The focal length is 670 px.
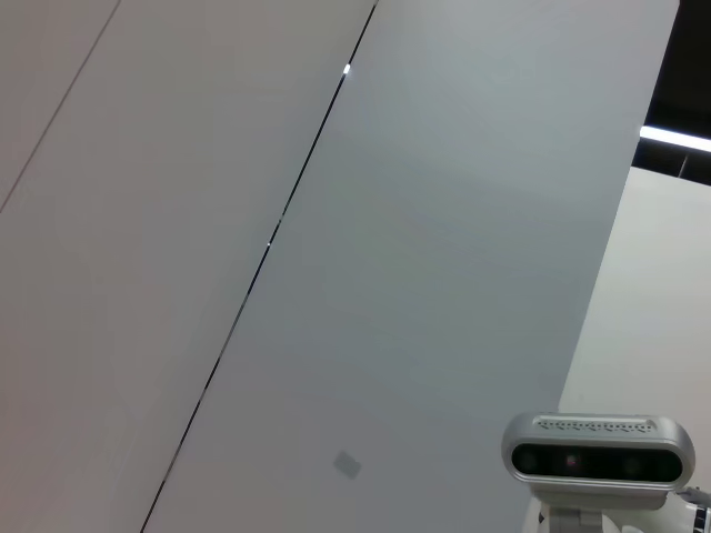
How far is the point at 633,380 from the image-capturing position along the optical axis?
2.22m

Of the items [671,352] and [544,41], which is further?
[671,352]

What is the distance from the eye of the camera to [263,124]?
0.77 metres

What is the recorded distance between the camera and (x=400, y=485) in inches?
29.90

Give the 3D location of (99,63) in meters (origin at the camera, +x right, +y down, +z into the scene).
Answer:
(-0.188, -0.155, 0.515)

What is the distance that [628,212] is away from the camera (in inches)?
94.54

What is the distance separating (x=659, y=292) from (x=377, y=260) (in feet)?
5.86

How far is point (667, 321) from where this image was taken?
7.463ft

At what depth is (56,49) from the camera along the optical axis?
474mm

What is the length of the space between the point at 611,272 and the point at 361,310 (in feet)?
5.76

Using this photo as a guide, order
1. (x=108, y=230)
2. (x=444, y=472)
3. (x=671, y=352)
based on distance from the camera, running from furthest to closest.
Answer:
(x=671, y=352)
(x=444, y=472)
(x=108, y=230)

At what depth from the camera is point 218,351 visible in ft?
2.71

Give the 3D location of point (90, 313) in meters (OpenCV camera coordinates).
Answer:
(-0.223, 0.039, 0.590)

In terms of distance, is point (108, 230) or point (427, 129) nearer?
point (108, 230)

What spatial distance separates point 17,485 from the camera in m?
0.57

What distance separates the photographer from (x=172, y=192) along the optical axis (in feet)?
2.12

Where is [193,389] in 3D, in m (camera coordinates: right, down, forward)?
(-0.181, 0.142, 0.798)

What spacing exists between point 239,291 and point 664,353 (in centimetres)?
185.7

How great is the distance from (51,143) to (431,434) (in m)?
0.50

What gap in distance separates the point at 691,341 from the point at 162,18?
215.9 centimetres

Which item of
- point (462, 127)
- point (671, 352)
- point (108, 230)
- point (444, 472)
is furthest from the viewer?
point (671, 352)

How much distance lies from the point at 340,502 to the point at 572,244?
40.6 cm

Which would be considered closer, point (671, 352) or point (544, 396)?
point (544, 396)
